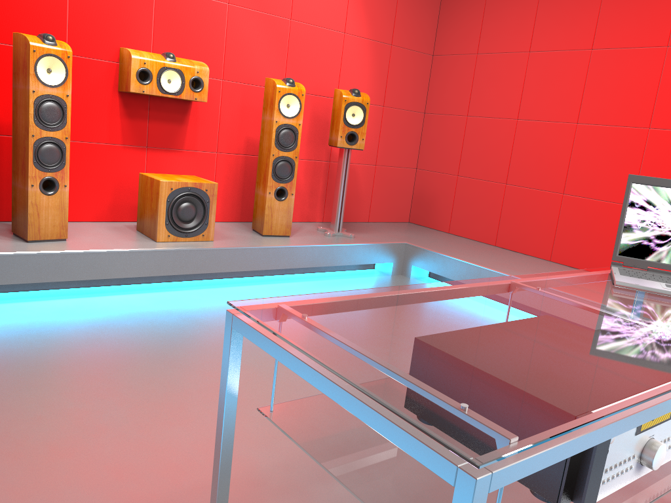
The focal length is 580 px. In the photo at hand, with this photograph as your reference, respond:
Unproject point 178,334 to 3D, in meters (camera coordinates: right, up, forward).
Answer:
(-0.72, -0.38, 2.68)

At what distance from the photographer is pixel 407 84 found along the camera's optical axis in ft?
16.5

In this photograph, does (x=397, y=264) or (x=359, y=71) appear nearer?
(x=397, y=264)

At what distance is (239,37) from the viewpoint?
4.02 metres

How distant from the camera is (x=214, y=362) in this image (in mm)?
2421

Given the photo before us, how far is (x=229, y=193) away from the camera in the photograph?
13.9ft

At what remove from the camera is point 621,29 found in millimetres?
3822

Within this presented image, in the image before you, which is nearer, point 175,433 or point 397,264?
point 175,433

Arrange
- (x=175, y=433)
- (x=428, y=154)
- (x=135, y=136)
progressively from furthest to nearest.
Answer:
1. (x=428, y=154)
2. (x=135, y=136)
3. (x=175, y=433)

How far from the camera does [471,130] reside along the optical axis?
4.82 metres

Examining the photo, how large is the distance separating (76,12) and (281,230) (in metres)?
1.79

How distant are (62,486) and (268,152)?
2641mm

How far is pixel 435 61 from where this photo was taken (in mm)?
5114

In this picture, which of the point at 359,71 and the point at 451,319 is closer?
the point at 451,319

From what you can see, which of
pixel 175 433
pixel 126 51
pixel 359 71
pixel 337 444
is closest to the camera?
pixel 337 444

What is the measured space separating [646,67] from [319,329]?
367 centimetres

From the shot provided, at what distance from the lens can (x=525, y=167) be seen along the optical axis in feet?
14.5

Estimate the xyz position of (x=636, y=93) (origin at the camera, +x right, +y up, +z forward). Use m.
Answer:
(1.95, 1.02, 3.76)

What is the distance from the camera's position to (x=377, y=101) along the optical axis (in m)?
4.88

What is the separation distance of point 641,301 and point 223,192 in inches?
129

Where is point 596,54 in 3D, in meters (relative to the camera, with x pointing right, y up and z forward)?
(1.78, 1.34, 3.96)

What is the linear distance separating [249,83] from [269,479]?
123 inches

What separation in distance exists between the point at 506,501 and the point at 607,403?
236 mm
